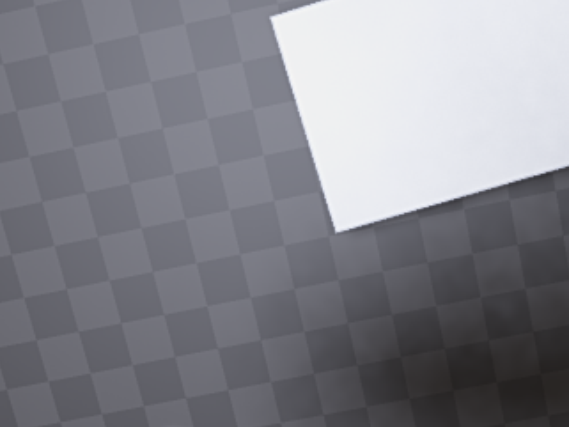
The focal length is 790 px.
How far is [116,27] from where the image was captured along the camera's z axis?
0.927ft

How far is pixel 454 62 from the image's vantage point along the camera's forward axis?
24.5 centimetres

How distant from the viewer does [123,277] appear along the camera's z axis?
29.4cm

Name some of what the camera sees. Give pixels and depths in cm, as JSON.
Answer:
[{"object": "box", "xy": [463, 75], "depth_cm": 24.5}]

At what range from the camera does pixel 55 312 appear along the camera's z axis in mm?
299

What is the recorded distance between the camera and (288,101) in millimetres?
277
